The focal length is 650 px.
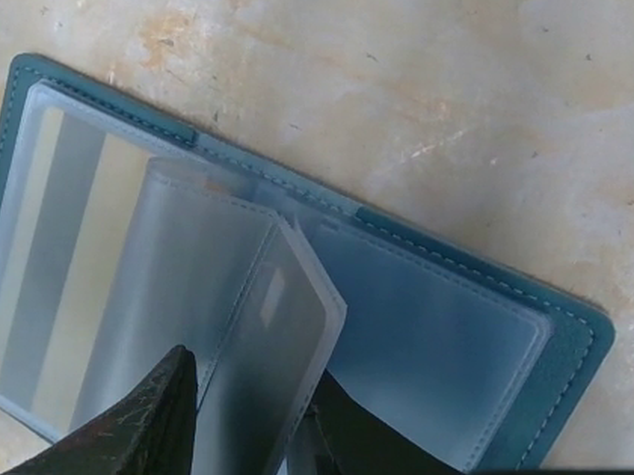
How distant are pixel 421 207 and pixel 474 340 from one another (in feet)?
0.101

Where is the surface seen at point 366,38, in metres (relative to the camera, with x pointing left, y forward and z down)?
(-0.010, 0.143, -0.042)

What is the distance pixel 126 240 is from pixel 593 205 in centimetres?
10.6

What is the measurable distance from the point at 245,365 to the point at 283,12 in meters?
0.078

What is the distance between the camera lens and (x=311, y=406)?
0.106m

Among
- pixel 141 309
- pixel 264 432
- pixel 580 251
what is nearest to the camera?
pixel 264 432

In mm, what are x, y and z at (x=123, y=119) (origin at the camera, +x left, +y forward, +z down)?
(47, 154, -28)

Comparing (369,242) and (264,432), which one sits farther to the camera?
(369,242)

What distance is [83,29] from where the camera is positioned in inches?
6.42

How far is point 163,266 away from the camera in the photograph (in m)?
0.156

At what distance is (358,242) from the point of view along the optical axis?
0.146 m

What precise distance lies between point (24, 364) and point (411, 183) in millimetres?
122

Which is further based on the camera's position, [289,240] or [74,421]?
[74,421]

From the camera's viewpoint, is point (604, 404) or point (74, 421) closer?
point (604, 404)

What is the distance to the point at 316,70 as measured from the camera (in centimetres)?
14.7

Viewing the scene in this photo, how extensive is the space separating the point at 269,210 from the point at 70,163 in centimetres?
5.3

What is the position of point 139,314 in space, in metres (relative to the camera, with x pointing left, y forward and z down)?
(0.045, 0.162, 0.020)

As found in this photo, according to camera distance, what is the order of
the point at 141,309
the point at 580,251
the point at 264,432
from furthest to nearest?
1. the point at 141,309
2. the point at 580,251
3. the point at 264,432

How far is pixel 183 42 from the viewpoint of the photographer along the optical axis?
0.156m

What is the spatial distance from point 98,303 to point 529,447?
110 millimetres

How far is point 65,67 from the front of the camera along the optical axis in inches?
6.53

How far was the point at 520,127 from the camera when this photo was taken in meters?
0.137

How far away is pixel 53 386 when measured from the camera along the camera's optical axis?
179 millimetres
